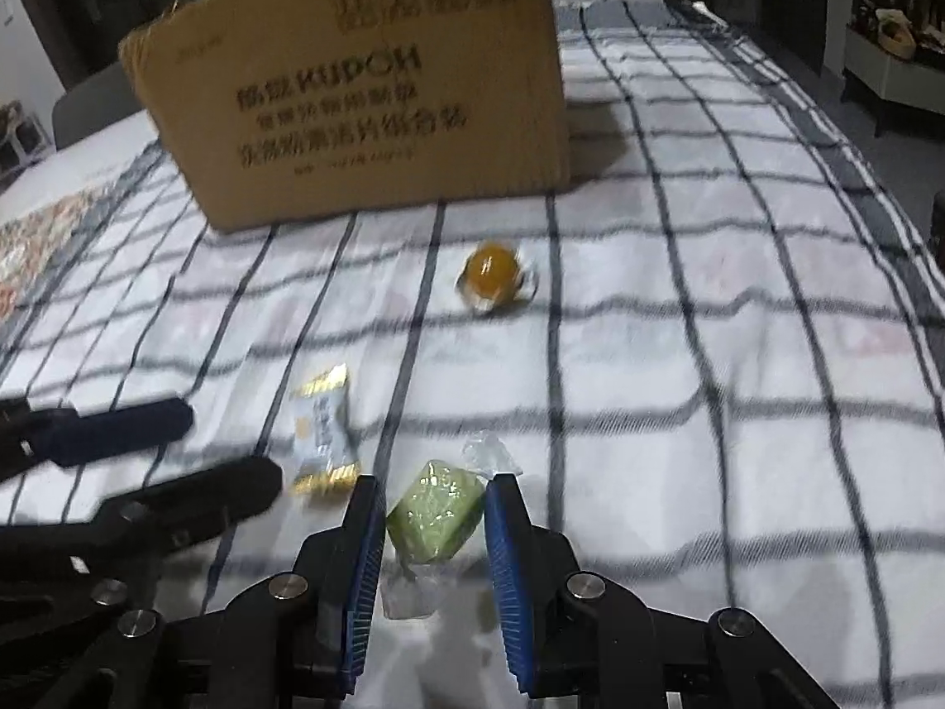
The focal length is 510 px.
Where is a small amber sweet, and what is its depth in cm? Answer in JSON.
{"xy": [493, 277], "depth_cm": 21.7}
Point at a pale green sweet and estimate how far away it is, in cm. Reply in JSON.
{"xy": [437, 512], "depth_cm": 12.3}
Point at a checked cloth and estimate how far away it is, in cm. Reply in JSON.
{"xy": [741, 389], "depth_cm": 16.6}
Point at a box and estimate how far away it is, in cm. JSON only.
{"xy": [392, 68], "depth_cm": 21.5}
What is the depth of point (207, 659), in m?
0.063
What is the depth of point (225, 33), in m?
0.204
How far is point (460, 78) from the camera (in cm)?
21.5
